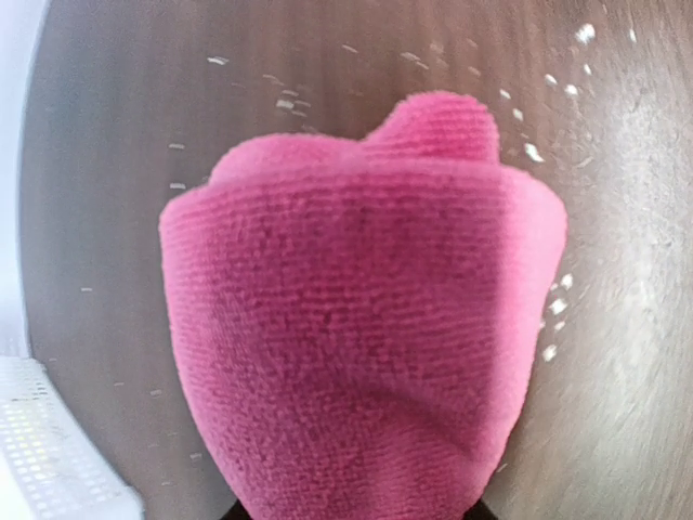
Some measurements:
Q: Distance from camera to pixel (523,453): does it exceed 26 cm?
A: nope
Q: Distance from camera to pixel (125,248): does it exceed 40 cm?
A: nope
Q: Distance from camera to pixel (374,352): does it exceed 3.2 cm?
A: yep
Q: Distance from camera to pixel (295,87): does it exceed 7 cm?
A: yep
